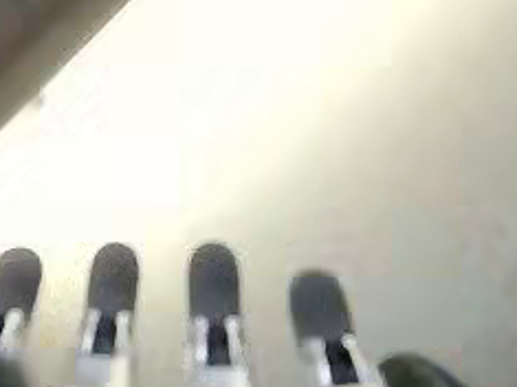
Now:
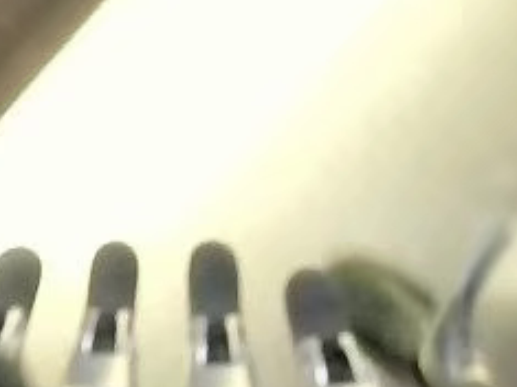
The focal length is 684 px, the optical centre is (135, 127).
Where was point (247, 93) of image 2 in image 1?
[239, 104]
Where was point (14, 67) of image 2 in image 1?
[28, 67]
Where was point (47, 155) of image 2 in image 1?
[58, 163]
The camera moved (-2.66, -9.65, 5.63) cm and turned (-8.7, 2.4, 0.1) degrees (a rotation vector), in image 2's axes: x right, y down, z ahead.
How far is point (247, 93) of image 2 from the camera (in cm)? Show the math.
In image 1: (239, 104)
Lens distortion: small
Corrected for the turn = (239, 104) rotated by (8.7, -2.4, -0.1) degrees = (211, -1)
Parallax in y = -1 - 93 = -94 px
Pixels from centre = -1 - 127 = -128 px
Depth = (focal length * move down - pixels from centre * move ahead) / parallax = (684 * (-9.65) - (-128) * 5.63) / (-94) = (-6600.6 - (-720.64)) / (-94) = -5879.96 / (-94) = 62.6 cm
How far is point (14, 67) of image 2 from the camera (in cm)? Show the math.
In image 1: (28, 67)
Lens distortion: small
Corrected for the turn = (28, 67) rotated by (8.7, -2.4, -0.1) degrees = (-5, -41)
Parallax in y = -41 - 67 = -108 px
Pixels from centre = -41 - 127 = -168 px
Depth = (focal length * move down - pixels from centre * move ahead) / parallax = (684 * (-9.65) - (-168) * 5.63) / (-108) = (-6600.6 - (-945.84)) / (-108) = -5654.76 / (-108) = 52.4 cm
